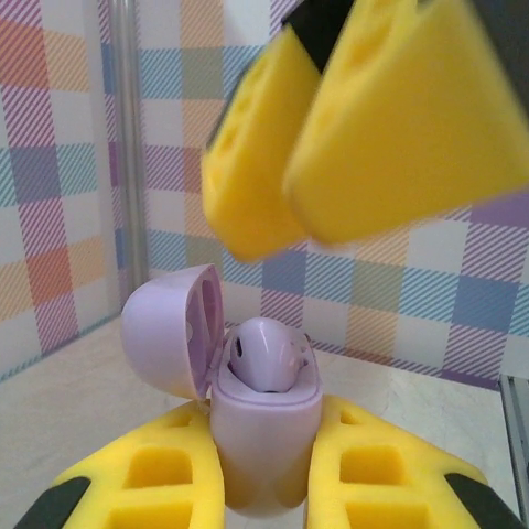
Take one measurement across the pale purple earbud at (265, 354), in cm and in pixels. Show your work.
Actual size ≈ 1.3 cm
Opposite edges: (265, 317), (265, 391)
Apparent size = 391 - 317 = 74 px
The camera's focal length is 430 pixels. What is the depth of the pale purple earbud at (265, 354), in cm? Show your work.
Depth = focal length · actual size / apparent size = 430 · 1.3 / 74 = 7.6 cm
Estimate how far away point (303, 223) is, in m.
0.070
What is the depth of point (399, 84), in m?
0.061
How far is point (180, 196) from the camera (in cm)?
88.1
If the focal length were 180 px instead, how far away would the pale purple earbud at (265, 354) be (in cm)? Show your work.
Depth = focal length · actual size / apparent size = 180 · 1.3 / 74 = 3.2 cm
